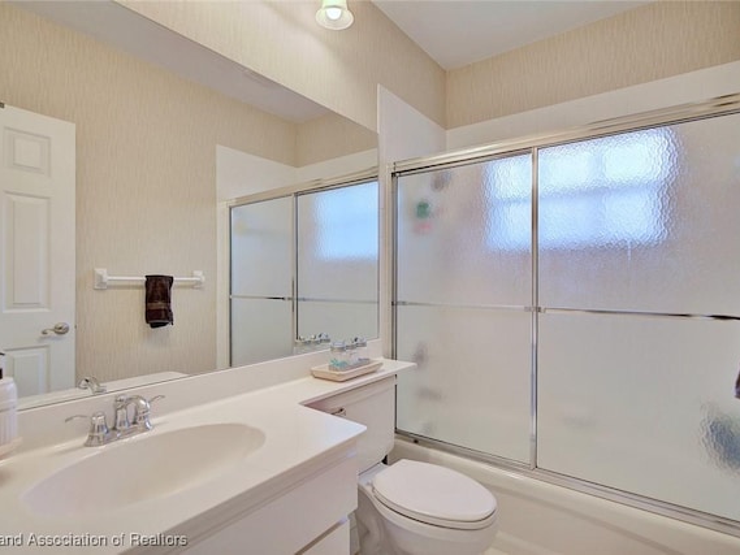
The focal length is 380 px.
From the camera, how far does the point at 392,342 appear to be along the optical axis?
2.09m

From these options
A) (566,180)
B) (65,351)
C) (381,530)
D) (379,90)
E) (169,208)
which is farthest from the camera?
(379,90)

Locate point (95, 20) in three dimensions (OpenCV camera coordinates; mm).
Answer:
(-712, -668, 978)

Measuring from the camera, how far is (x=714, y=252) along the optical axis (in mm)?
1407

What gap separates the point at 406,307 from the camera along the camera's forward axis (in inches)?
82.9

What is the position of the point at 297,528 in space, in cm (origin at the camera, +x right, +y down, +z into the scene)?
(-16, 55, 83)

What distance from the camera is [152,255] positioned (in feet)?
3.57

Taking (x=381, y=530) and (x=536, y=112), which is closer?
(x=381, y=530)

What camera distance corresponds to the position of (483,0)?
1963 millimetres

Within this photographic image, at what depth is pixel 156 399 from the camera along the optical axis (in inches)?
41.2

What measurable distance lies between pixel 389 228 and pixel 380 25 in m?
1.08

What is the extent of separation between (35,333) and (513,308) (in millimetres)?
1751

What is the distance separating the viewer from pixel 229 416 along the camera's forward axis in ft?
3.51

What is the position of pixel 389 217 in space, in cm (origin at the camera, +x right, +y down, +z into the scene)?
(11, -33, 210)

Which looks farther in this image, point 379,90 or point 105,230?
point 379,90

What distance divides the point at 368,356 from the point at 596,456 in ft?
3.57

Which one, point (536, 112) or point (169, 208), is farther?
point (536, 112)

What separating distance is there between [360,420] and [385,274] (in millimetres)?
819

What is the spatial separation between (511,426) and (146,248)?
1.75 metres

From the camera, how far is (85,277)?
0.96m

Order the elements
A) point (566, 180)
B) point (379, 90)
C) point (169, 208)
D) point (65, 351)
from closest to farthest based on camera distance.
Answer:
point (65, 351) → point (169, 208) → point (566, 180) → point (379, 90)

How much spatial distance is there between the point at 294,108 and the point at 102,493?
1376 mm

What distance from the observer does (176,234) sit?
3.78 feet
